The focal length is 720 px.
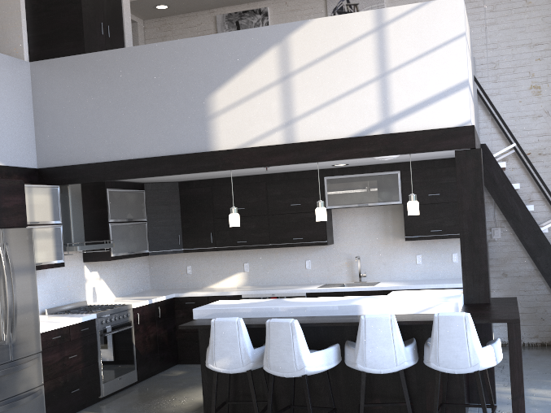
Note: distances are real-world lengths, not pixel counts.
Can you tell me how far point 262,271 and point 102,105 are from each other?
3.11 meters

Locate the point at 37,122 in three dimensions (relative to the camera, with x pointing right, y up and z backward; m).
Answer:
(-2.47, 0.87, -7.50)

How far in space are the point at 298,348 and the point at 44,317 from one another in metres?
3.02

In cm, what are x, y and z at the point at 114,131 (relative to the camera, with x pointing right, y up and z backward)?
(-161, 75, -723)

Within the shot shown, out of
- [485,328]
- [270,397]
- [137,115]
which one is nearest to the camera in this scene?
[270,397]

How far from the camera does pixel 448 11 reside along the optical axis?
626 centimetres

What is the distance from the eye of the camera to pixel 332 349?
5540mm

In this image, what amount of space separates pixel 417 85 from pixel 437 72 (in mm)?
195

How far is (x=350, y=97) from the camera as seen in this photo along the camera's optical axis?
6515mm

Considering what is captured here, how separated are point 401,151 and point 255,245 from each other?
304 centimetres

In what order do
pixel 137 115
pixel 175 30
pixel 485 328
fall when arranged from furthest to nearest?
pixel 175 30 > pixel 137 115 > pixel 485 328

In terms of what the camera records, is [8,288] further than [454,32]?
No

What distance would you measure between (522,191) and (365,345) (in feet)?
13.8

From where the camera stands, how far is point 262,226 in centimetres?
886

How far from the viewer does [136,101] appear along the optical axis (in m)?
7.16

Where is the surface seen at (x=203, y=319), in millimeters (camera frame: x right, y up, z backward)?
(-630, -987, -6235)

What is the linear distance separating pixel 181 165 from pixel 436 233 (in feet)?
10.2

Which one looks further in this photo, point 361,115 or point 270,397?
point 361,115

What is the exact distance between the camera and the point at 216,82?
6902 millimetres

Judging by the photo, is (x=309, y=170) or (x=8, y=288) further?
(x=309, y=170)

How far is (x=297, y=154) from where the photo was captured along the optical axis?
21.8 ft

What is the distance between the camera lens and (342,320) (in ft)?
18.5

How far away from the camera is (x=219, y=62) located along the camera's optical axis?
22.6 feet
